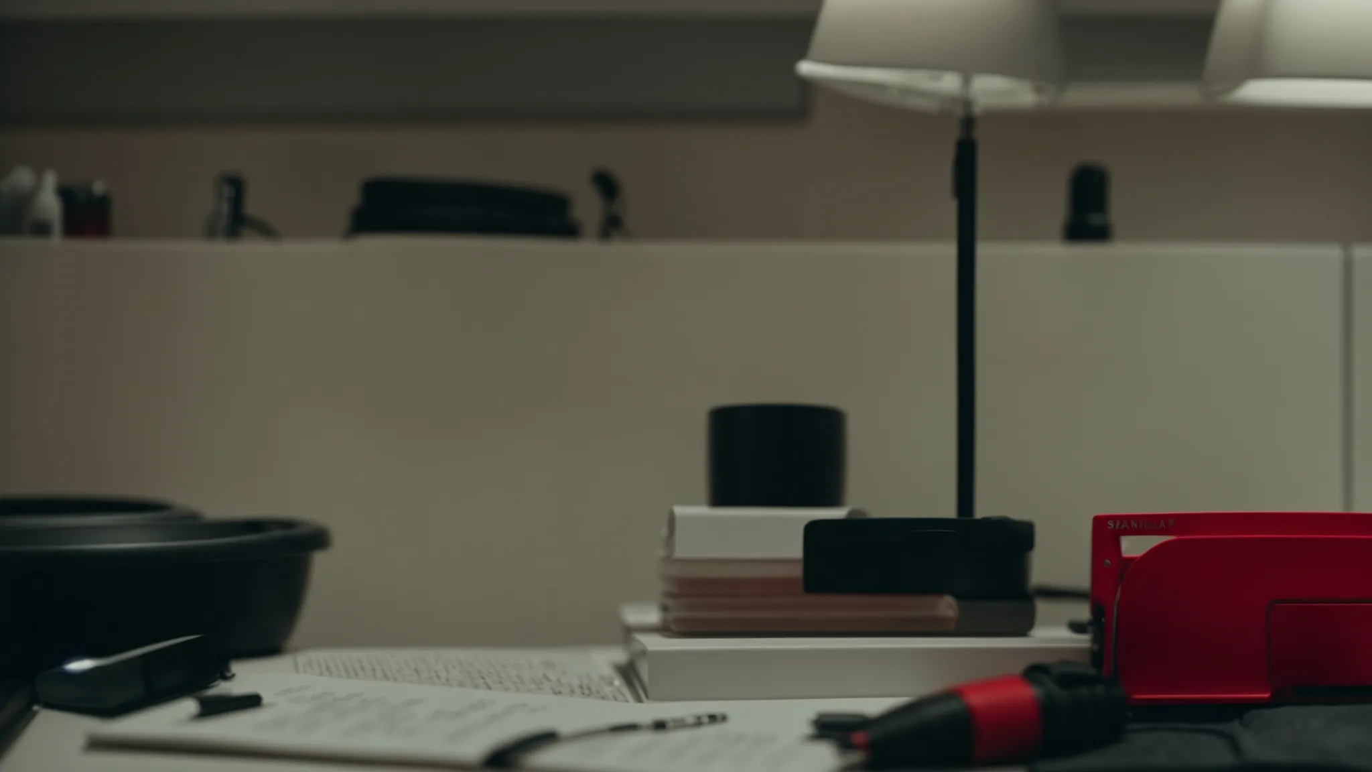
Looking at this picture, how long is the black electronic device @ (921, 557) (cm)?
Roughly 13.0 cm.
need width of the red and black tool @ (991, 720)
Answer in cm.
Roughly 3.9 cm.
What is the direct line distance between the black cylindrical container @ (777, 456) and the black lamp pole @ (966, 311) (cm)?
Roughly 16.9 cm.
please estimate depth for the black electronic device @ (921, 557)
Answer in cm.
Roughly 108.5 cm.
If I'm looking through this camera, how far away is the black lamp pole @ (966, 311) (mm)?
Roughly 1225 mm.
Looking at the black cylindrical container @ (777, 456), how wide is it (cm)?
Roughly 8.5 cm.
